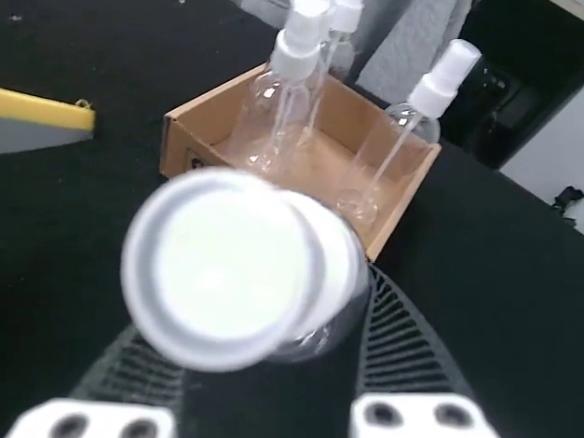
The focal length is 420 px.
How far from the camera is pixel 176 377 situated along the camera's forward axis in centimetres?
8.8

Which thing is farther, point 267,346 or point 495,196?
point 495,196

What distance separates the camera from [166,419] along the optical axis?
0.074 metres

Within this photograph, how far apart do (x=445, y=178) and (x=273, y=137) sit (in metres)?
0.206

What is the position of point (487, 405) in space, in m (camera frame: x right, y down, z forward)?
(0.119, 0.114, 0.262)

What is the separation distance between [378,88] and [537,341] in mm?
387

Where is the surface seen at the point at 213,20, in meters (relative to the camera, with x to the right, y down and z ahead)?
(-0.082, -0.207, 0.438)

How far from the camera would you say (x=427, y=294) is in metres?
0.301

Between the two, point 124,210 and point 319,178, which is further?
point 319,178

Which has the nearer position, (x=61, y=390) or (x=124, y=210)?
(x=61, y=390)

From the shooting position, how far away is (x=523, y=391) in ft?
0.906

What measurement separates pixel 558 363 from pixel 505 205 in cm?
14.7

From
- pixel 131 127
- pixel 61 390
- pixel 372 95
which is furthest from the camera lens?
pixel 372 95

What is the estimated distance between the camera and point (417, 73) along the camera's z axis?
577 mm

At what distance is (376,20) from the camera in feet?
1.992

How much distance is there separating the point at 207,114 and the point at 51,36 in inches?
6.75

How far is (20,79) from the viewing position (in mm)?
307

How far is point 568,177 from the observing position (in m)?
1.281

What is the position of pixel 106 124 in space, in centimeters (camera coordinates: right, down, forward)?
(-13.4, -6.8, 30.4)

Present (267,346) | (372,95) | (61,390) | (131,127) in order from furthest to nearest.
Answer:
(372,95) > (131,127) > (61,390) > (267,346)

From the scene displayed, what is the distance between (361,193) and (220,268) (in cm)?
26.7

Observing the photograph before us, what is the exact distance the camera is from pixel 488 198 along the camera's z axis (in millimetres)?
390

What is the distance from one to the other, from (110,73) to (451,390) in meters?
0.347
